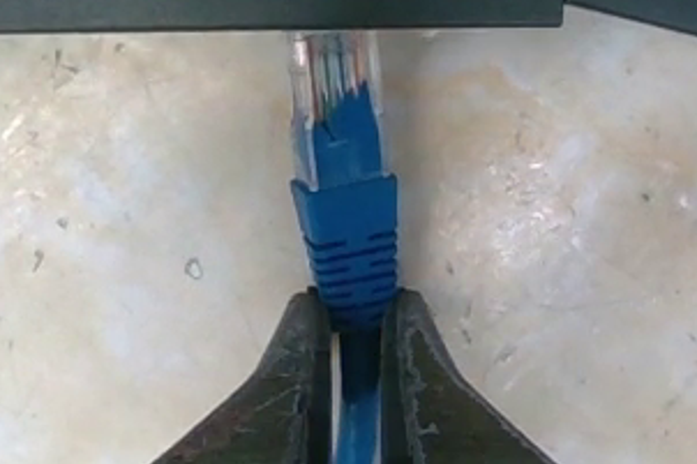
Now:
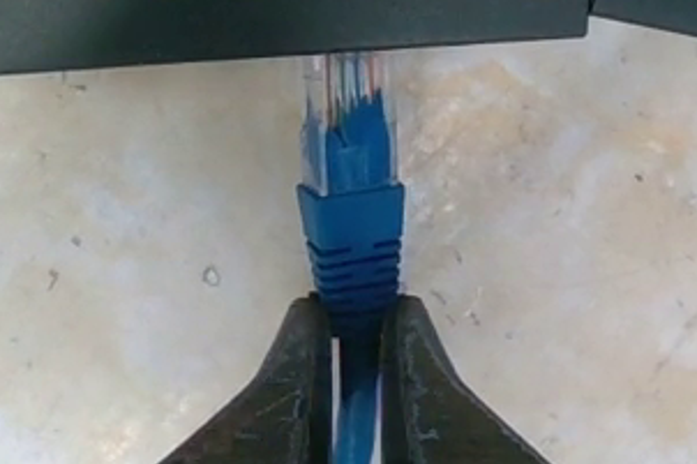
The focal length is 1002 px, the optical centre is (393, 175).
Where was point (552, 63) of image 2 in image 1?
[552, 70]
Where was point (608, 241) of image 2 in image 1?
[611, 263]
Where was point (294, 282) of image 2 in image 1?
[276, 281]
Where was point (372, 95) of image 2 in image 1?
[358, 89]
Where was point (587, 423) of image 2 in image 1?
[588, 461]
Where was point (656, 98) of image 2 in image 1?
[665, 113]
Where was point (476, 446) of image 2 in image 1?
on the gripper
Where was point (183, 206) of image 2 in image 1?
[168, 195]
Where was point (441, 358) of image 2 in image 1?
on the gripper
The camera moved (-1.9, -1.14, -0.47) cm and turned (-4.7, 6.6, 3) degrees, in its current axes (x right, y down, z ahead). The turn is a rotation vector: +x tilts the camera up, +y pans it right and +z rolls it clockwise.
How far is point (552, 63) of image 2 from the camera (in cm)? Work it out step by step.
Match in image 1: (552, 70)
Lens distortion: small
Without the rotation = (552, 70) rotated by (4.7, -6.6, -3) degrees = (429, -18)
Shift in x = 429 − 552 = -123 px
Pixels from centre = 429 − 393 = 36 px
Depth = (focal length × move right − pixels from centre × move ahead) / shift = (1002 × (-1.9) − 36 × (-0.47)) / (-123) = (-1903.8 − (-16.92)) / (-123) = -1886.88 / (-123) = 15.3 cm
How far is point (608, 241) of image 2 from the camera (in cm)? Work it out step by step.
Match in image 1: (611, 263)
Lens distortion: small
Without the rotation = (611, 263) rotated by (4.7, -6.6, -3) degrees = (494, 171)
Shift in x = 494 − 608 = -114 px
Pixels from centre = 494 − 393 = 101 px
Depth = (focal length × move right − pixels from centre × move ahead) / shift = (1002 × (-1.9) − 101 × (-0.47)) / (-114) = (-1903.8 − (-47.47)) / (-114) = -1856.33 / (-114) = 16.3 cm
